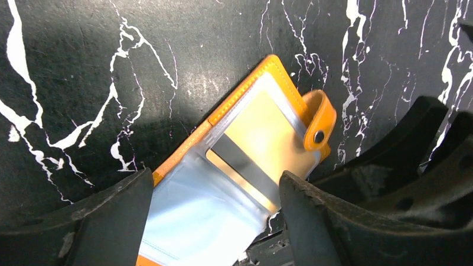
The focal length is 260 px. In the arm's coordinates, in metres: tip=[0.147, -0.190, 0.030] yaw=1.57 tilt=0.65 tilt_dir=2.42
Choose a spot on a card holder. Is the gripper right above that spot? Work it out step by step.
Card holder: at (214, 201)
Spot straight below the gripper: (205, 165)
Offset right in the image ~ 0.006 m
Offset up in the image ~ -0.028 m
Image right, in the arm's axes = (cos(yaw), sin(yaw)) = (cos(1.57), sin(1.57)) = (0.001, 1.000)
Image up, in the arm's axes = (-sin(yaw), cos(yaw)) = (-1.000, 0.001)
Move = offset right * image right + offset up * image up = 0.006 * (0.001, 1.000) + (-0.028) * (-1.000, 0.001) = (0.028, 0.006) m
New position = tip + move = (0.147, -0.190) + (0.028, 0.006) = (0.175, -0.184) m
Length of the move = sqrt(0.028**2 + 0.006**2) = 0.029 m
Lined up (within 0.02 m)? 0.029 >= 0.02, so no
